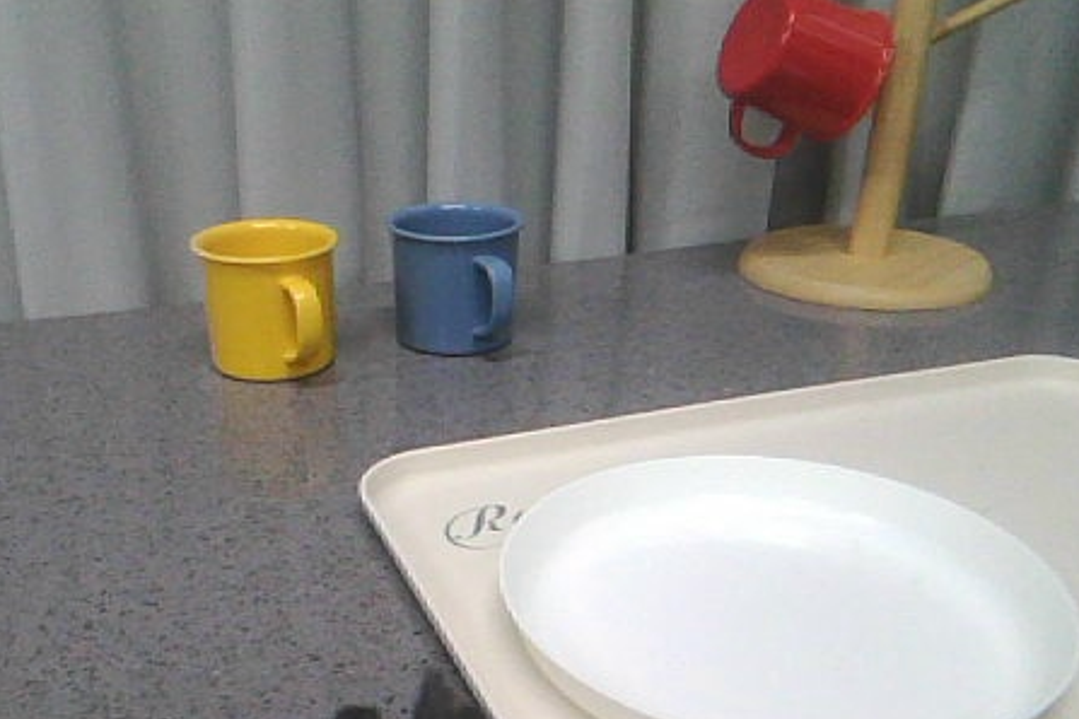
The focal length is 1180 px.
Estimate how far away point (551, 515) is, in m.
0.449
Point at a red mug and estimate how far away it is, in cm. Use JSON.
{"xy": [805, 56], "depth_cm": 64.9}
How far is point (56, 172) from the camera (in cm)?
68.8
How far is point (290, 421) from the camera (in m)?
0.580
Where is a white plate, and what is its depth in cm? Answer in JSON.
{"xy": [783, 621], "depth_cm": 40.7}
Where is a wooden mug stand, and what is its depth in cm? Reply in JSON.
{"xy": [875, 261], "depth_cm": 74.7}
